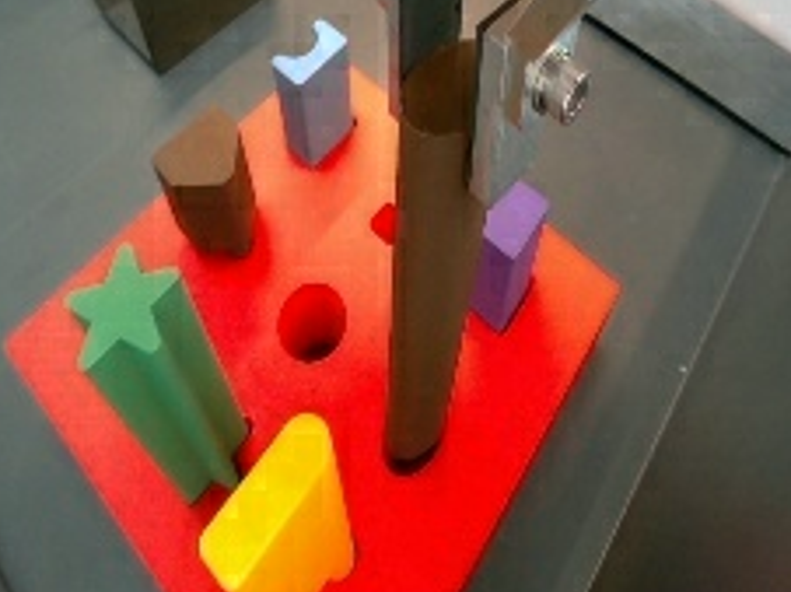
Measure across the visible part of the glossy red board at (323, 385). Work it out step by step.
Physical size ≈ 22.8 cm
Opposite edges: (149, 210), (485, 547)
Size in pixels = sqrt((485 - 149)^2 + (547 - 210)^2) = 476 px
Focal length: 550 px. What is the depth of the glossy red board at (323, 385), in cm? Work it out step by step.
Depth = focal length * physical size / size in pixels = 550 * 22.8 / 476 = 26.3 cm
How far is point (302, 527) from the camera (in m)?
0.160
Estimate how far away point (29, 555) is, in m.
0.276
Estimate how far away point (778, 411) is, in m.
0.237
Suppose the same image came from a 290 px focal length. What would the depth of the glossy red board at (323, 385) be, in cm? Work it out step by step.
Depth = focal length * physical size / size in pixels = 290 * 22.8 / 476 = 13.9 cm
